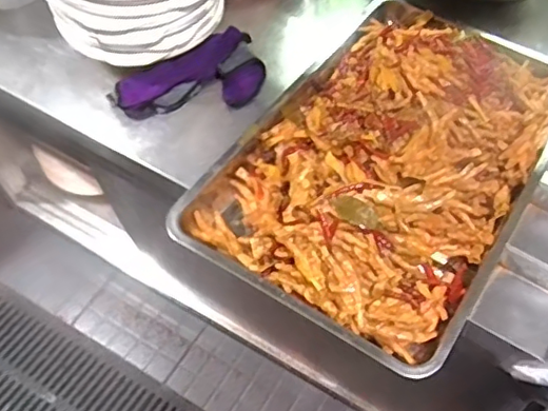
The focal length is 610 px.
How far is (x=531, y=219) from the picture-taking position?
2.804 feet

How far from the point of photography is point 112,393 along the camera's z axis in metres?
1.616

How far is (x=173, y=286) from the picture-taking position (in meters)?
1.561

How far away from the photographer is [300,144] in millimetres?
832

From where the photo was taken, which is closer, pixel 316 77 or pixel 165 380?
pixel 316 77

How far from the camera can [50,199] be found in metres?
1.691

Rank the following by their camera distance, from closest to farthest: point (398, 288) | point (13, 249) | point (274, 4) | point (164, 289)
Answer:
point (398, 288)
point (274, 4)
point (164, 289)
point (13, 249)

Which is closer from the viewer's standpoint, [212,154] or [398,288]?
[398,288]

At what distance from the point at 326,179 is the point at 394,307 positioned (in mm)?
188

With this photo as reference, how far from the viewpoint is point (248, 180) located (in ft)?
2.889

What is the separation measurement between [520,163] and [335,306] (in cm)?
35.1

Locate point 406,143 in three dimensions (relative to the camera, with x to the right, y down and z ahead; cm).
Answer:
(17.7, -8.3, 78.8)

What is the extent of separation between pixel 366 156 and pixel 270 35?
418 millimetres

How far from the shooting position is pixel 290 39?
57.34 inches

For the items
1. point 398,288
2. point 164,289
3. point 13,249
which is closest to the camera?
point 398,288

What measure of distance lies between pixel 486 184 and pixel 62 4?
668mm

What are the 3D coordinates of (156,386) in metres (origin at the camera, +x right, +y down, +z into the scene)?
(-0.281, 0.449, 1.608)

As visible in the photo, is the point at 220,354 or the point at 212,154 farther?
the point at 220,354

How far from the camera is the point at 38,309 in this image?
176.9 centimetres

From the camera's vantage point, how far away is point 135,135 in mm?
988

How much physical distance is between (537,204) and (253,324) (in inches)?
29.36

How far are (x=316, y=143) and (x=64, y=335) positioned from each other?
1.154 metres

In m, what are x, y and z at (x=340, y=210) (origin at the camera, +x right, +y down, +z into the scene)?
(0.086, 0.005, 0.761)
